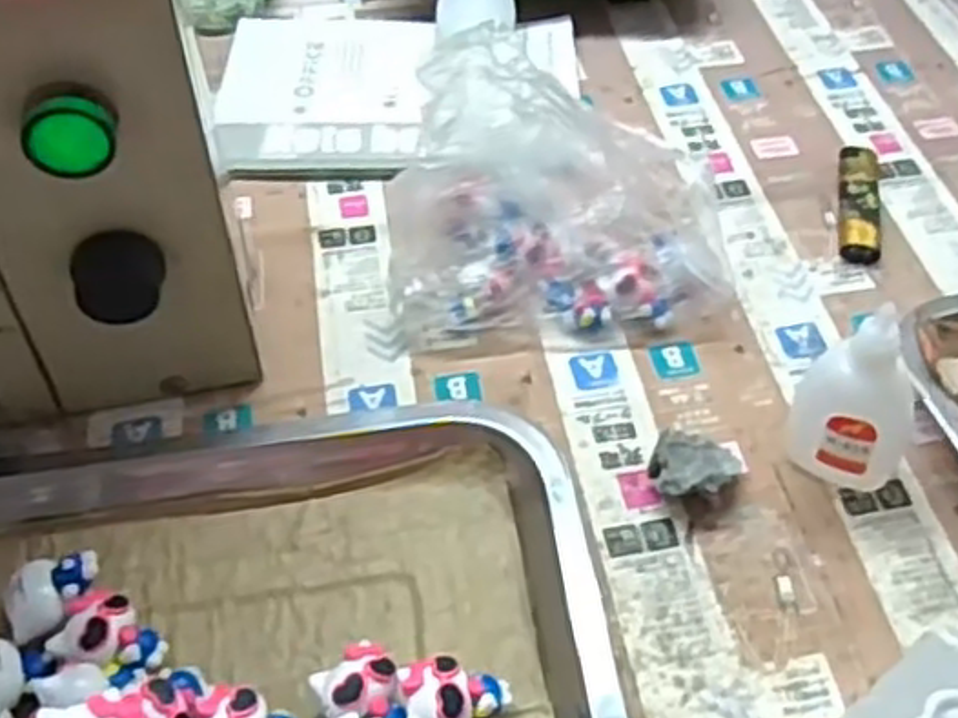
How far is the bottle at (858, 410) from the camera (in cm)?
42.5
